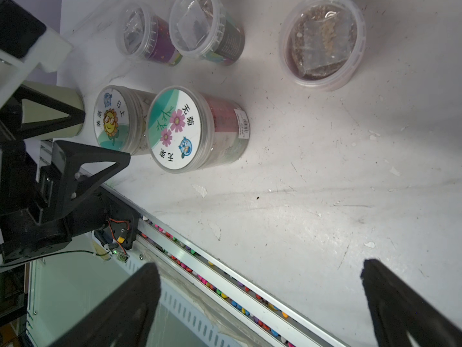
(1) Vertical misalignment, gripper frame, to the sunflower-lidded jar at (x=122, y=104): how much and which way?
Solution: About 1.7 centimetres up.
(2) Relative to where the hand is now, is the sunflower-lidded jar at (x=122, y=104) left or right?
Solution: Left, as far as I can tell.
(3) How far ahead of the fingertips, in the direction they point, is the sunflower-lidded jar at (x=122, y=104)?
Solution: Approx. 18.7 centimetres.
